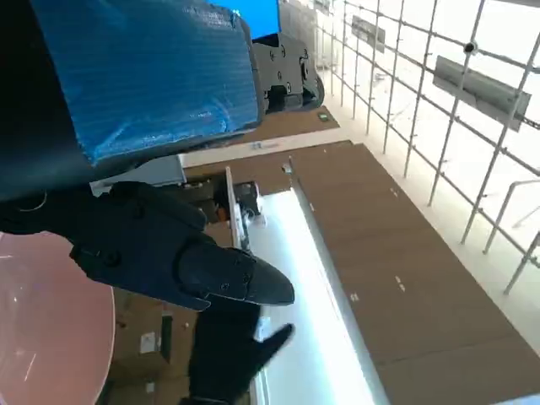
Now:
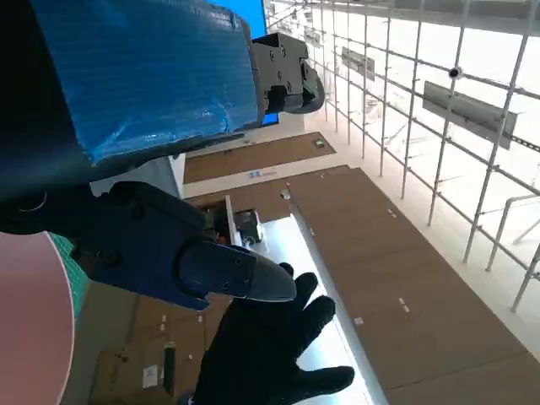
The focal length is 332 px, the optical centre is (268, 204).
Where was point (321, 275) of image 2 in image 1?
[319, 250]
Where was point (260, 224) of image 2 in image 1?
[260, 196]
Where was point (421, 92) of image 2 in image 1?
[432, 67]
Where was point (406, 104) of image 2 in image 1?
[415, 79]
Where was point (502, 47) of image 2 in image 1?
[523, 23]
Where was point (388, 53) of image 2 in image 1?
[401, 24]
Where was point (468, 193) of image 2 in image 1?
[472, 175]
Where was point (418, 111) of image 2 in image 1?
[427, 88]
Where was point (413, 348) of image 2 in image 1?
[406, 325]
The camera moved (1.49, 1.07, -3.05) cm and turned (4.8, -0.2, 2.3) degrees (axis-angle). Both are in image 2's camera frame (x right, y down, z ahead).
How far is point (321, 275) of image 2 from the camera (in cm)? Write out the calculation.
Same point in image 1: (319, 250)
Lens distortion: small
Corrected for the turn = (319, 250) rotated by (-4.8, 0.2, -2.3) degrees = (323, 277)
Shift in x = 323 − 321 = 2 px, too small to triangulate
Depth ≈ 260.7 cm
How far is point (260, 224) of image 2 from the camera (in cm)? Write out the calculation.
Same point in image 1: (260, 196)
Lens distortion: small
Corrected for the turn = (260, 196) rotated by (-4.8, 0.2, -2.3) degrees = (261, 224)
Shift in x = 261 − 260 = 1 px, too small to triangulate
Depth ≈ 326.3 cm
